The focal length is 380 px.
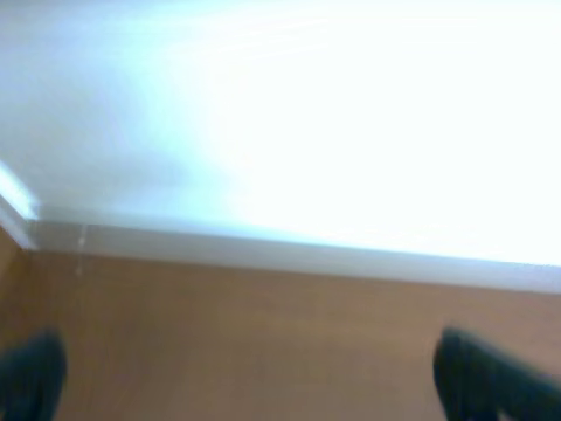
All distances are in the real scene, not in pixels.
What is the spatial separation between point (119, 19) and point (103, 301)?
41.7 cm

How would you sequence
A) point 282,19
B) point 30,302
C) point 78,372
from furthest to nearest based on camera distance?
point 30,302
point 78,372
point 282,19

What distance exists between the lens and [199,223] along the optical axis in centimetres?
54.0

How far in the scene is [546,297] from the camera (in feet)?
1.81

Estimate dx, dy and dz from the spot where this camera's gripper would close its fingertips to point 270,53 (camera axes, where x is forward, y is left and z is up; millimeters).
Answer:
(242, 1, 174)

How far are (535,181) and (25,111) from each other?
1.864ft

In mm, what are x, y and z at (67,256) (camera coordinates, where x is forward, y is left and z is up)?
(627, 368, -79)

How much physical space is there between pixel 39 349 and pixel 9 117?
0.45 m

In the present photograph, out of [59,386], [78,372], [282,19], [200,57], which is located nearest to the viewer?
[59,386]

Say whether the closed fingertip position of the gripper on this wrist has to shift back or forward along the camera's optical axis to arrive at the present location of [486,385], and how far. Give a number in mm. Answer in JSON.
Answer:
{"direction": "back", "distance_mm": 18}

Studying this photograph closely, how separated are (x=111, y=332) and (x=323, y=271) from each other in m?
0.33

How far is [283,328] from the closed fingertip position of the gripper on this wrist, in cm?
45.8

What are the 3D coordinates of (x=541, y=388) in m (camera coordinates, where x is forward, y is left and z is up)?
(0.066, -0.044, -0.030)

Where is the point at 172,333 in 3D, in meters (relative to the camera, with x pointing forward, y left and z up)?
(0.531, 0.155, -0.176)

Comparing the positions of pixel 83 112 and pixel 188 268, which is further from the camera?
pixel 188 268

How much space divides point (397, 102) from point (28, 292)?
1.996 feet

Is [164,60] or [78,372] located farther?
[78,372]

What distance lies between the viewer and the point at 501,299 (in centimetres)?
55.2

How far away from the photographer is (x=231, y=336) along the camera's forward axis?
1.732 feet

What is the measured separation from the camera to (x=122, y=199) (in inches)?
20.35

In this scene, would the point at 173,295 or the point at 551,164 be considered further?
the point at 173,295

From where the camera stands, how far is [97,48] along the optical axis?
344 millimetres

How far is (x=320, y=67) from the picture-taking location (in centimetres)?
34.3

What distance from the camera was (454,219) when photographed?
477 mm

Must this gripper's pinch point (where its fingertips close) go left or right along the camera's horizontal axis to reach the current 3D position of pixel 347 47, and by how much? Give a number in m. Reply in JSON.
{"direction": "right", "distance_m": 0.065}

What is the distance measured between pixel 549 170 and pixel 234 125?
32.7cm

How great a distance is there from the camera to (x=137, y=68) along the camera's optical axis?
0.36 m
